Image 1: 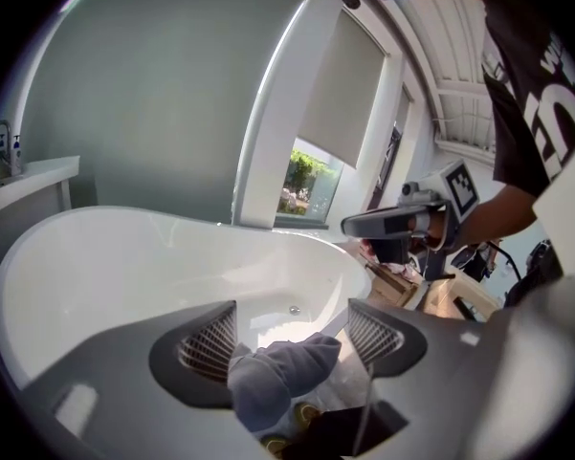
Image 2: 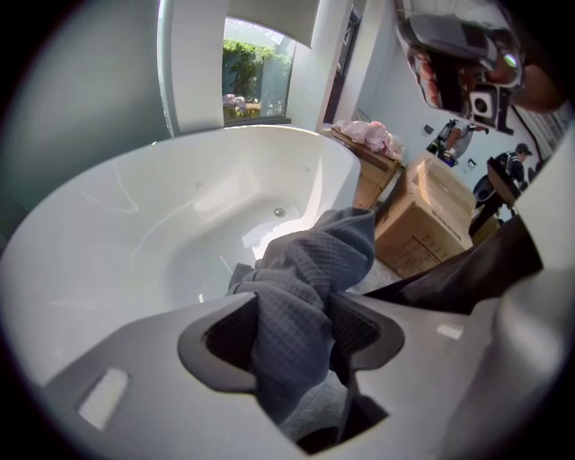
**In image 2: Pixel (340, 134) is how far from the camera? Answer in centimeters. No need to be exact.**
About 69 cm

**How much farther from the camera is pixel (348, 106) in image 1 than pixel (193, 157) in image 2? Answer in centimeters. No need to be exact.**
44 cm

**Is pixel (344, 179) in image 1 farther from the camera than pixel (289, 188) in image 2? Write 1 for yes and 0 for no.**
1

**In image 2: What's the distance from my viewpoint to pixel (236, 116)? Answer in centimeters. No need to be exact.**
About 87 cm

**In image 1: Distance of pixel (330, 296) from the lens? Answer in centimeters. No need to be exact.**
About 75 cm

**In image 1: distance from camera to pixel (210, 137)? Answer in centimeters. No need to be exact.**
About 63 cm

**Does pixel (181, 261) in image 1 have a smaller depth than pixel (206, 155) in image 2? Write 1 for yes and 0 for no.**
0

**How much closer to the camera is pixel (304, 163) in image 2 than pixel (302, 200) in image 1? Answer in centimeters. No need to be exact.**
68 cm

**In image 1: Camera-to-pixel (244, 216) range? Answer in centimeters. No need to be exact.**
About 74 cm

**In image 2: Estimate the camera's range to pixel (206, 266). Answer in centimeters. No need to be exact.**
About 52 cm

